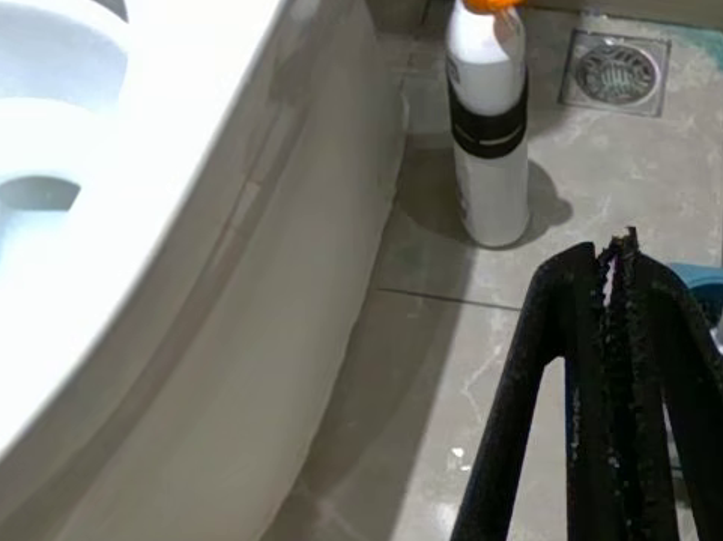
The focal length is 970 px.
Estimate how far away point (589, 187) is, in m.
0.92
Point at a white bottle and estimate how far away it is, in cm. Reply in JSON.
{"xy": [486, 74], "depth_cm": 69.2}
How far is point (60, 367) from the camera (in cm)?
36.9
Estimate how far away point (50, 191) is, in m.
0.63
